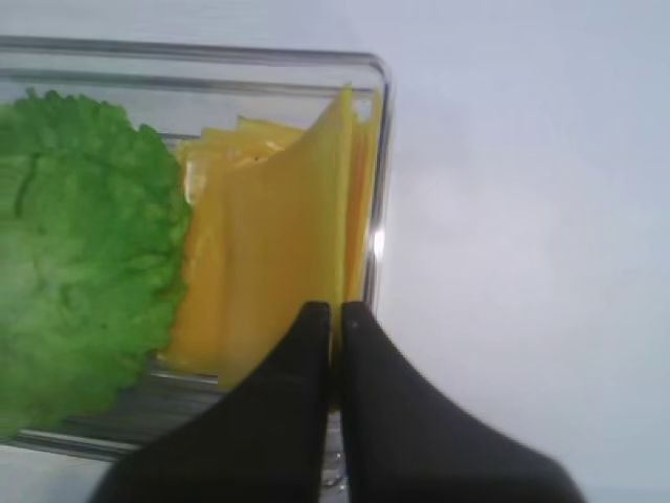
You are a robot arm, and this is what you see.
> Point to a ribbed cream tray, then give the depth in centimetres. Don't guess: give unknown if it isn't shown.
unknown
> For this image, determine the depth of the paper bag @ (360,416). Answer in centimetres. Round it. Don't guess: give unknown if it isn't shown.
unknown
> Is a cheese slice visible?
Yes.
> the depth at point (38,35)? Answer in centimetres. Round it.
Roughly 26 centimetres.
